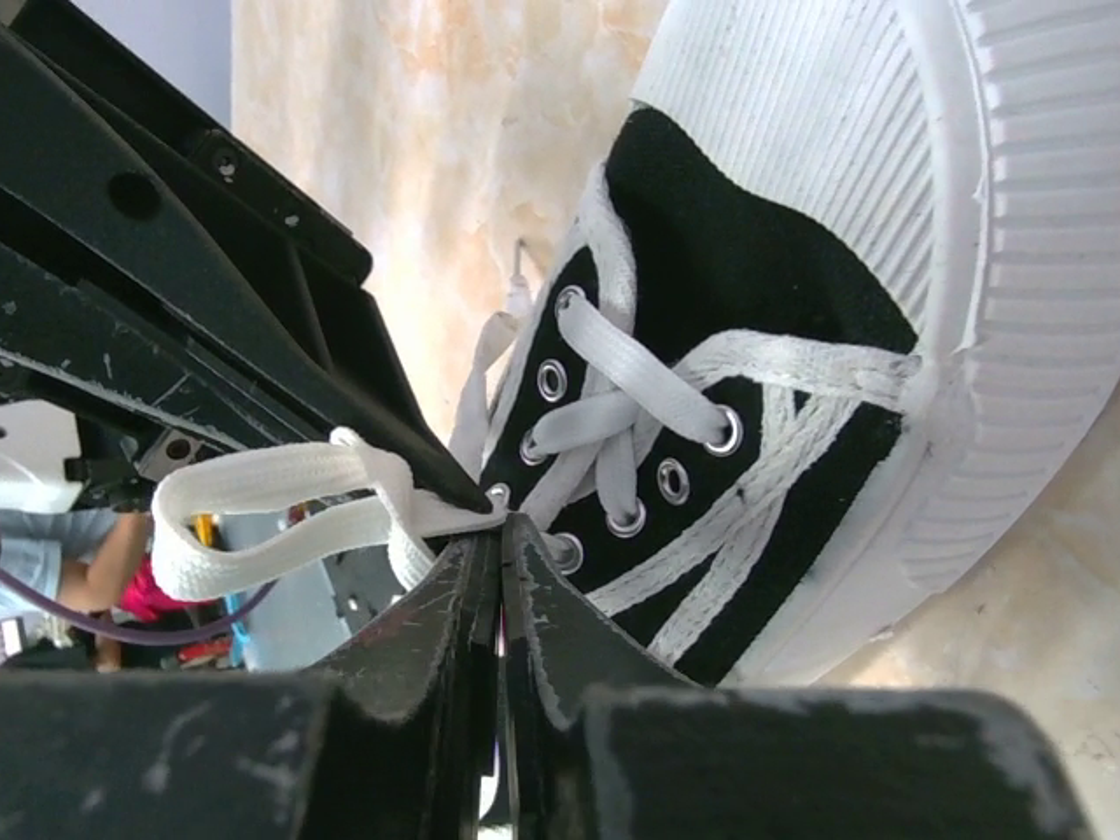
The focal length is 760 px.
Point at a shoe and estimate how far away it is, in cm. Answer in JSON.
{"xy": [835, 324], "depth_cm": 10.9}
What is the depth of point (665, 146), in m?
0.131
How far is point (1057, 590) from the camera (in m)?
0.124
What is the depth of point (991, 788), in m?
0.031
